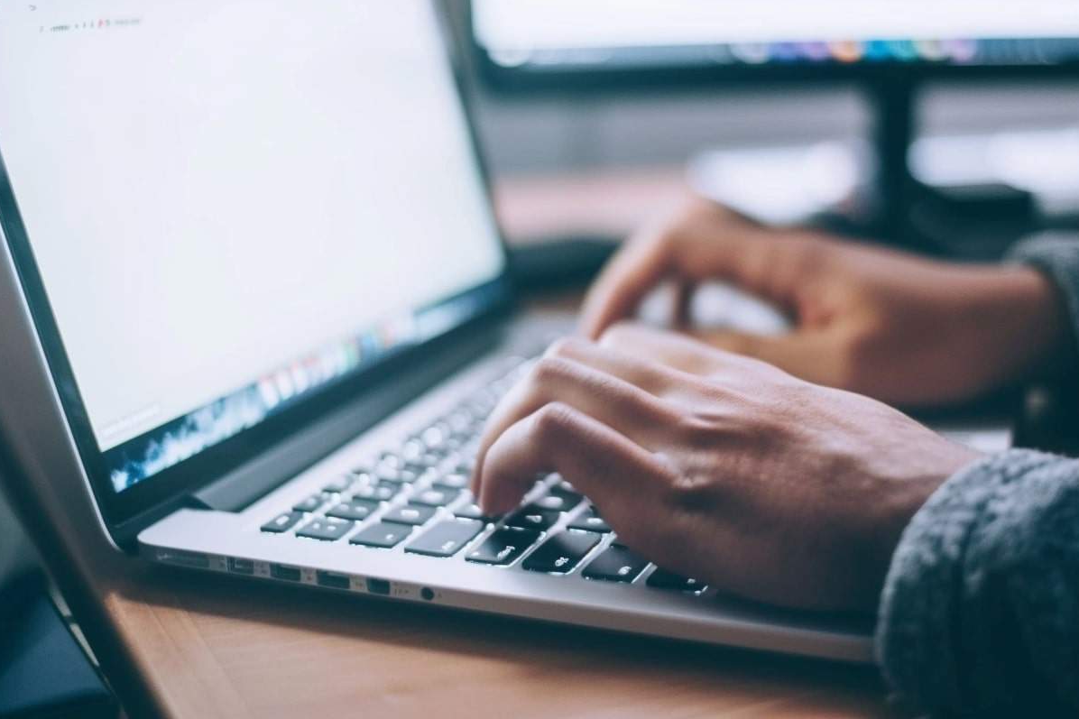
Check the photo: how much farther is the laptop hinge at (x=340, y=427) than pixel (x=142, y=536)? 8.4 centimeters farther.
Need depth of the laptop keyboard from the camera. Depth: 47.2 centimeters.
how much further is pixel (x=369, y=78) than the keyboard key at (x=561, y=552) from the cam by 15.9 centimeters
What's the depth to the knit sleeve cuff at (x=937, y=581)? That's 40.3 centimeters.
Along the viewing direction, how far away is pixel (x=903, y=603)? 40.3 centimeters, roughly.
